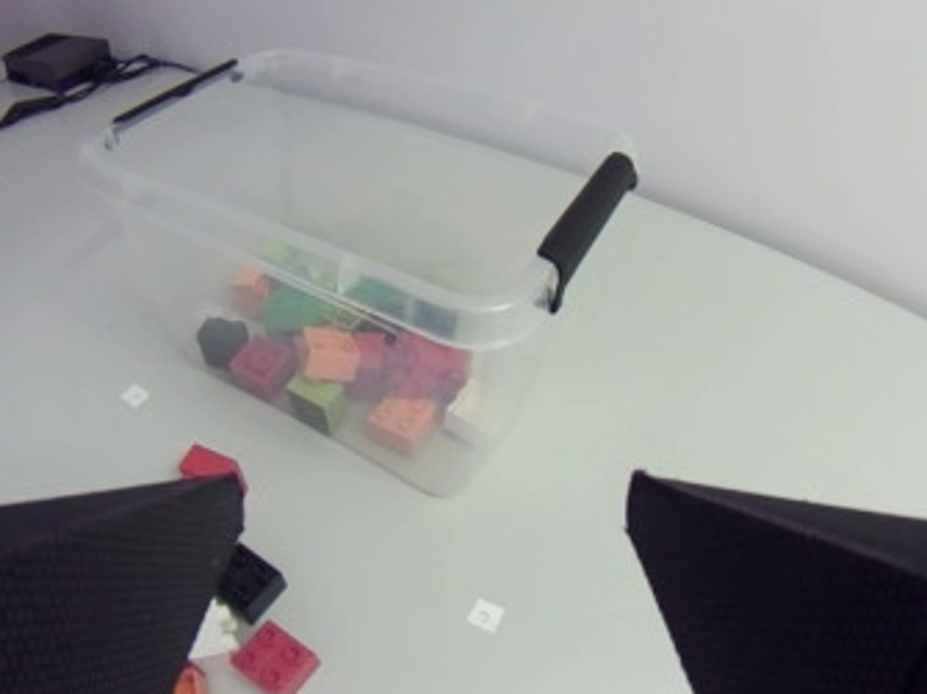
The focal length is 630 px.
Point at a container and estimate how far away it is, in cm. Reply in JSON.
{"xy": [366, 205], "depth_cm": 45.0}
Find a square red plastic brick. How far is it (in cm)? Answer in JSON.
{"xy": [275, 659], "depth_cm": 26.9}
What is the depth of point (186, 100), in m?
0.370
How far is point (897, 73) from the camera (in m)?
0.412
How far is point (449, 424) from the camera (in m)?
0.299
